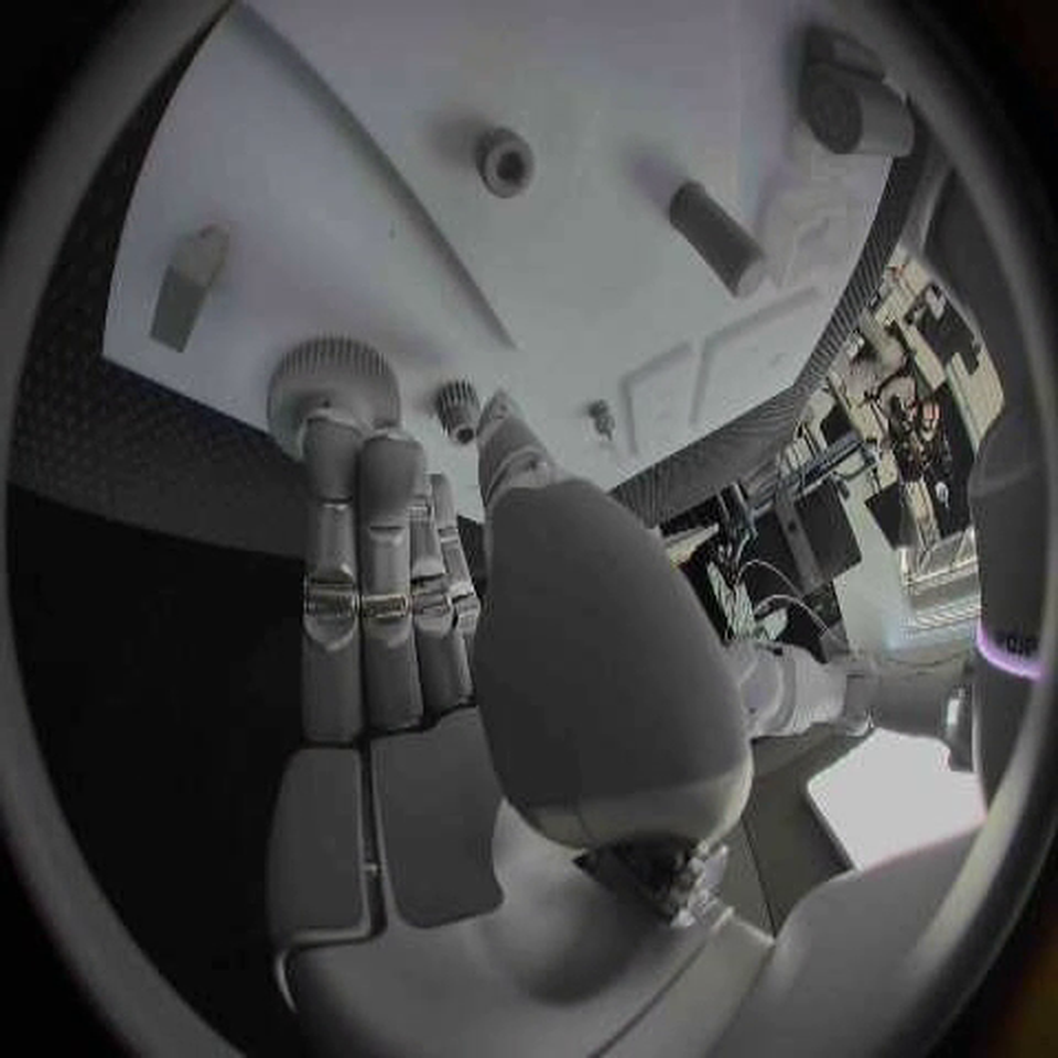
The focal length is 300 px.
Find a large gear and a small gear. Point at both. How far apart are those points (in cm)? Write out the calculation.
Large gear: pixel (336, 386), depth ~ 9.7 cm
Small gear: pixel (457, 402), depth ~ 13.5 cm
Offset across the image ~ 4.2 cm
Depth offset = 13.5 - 9.7 = 3.8 cm
Total distance = sqrt(offset across the image**2 + depth offset**2) = sqrt(4.2**2 + 3.8**2) = 5.7 cm
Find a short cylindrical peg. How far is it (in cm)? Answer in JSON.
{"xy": [715, 234], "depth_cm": 6.1}
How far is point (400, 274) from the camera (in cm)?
8.4
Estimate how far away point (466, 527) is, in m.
0.288
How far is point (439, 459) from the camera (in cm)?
18.5
